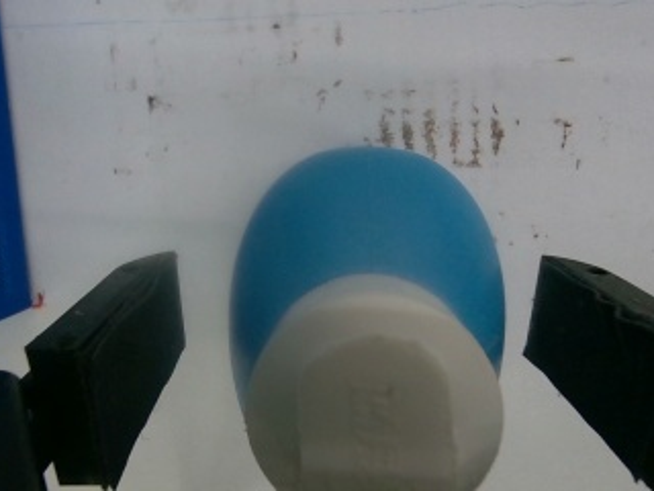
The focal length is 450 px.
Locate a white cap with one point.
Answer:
(379, 404)

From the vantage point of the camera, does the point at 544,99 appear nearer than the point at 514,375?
Yes

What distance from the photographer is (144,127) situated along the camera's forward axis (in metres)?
0.235

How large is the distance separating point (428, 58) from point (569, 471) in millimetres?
246

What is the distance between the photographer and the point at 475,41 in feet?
0.730

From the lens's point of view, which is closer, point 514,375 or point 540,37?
point 540,37

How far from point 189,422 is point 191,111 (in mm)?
182

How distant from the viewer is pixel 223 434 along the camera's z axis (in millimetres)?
266

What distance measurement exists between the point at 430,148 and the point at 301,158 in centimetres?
6.7

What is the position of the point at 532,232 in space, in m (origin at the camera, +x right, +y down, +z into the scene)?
(0.108, -0.007, 0.238)

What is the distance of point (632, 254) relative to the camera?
23.8 centimetres

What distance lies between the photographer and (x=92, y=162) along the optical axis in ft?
0.786

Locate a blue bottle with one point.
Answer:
(368,254)

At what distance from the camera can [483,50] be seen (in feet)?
0.732

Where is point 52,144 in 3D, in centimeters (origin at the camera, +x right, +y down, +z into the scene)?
(-15.2, -5.6, 23.8)

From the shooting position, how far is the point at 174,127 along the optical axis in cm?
23.5

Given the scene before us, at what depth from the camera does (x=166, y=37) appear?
22.7cm

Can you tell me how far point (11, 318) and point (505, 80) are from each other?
308 mm
